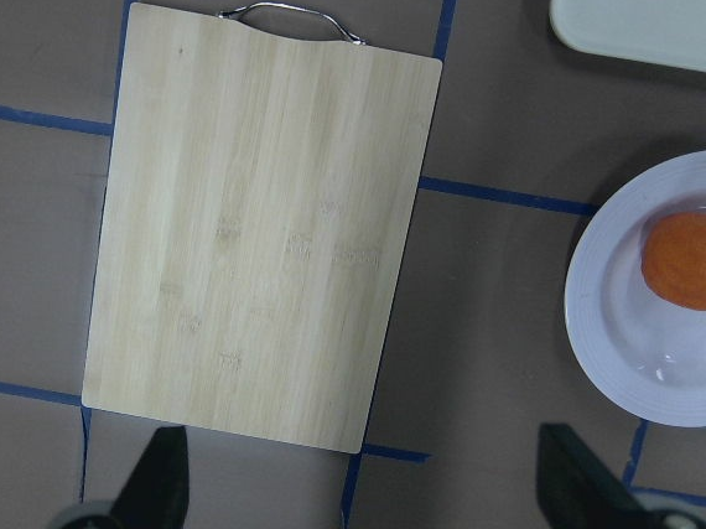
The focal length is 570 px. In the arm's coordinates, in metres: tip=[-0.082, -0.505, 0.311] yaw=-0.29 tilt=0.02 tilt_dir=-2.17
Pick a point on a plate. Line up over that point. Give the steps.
Plate: at (638, 343)
Going straight down, the gripper lands at: (333, 255)
Offset right in the picture ≈ 0.250 m
Offset up in the picture ≈ -0.080 m
Picture right, in the arm's axes = (cos(yaw), sin(yaw)) = (cos(-0.29), sin(-0.29)) = (0.958, -0.286)
Picture up, in the arm's axes = (-sin(yaw), cos(yaw)) = (0.286, 0.958)
Move = offset right × picture right + offset up × picture up = 0.250 × (0.958, -0.286) + (-0.080) × (0.286, 0.958) = (0.217, -0.148) m
New position = tip + move = (-0.082, -0.505) + (0.217, -0.148) = (0.135, -0.653) m
Distance to move = √(0.217² + (-0.148)²) = 0.263 m
Lined up before the move (within 0.02 m)? 0.263 ≥ 0.02, so no
